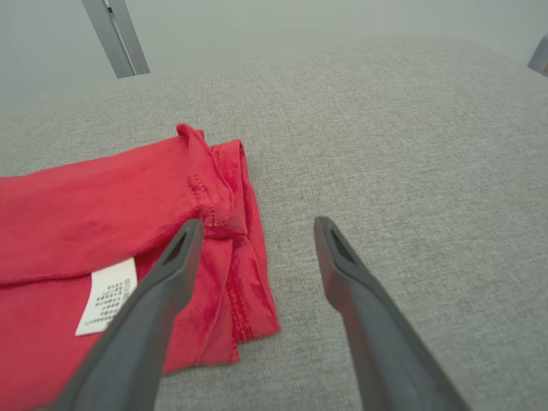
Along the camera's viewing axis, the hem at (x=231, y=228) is 12.9 cm out.
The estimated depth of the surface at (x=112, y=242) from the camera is 13.4 cm.
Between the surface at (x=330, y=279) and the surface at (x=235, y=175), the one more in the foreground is the surface at (x=330, y=279).
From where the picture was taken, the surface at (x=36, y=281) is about 12.9 cm away.
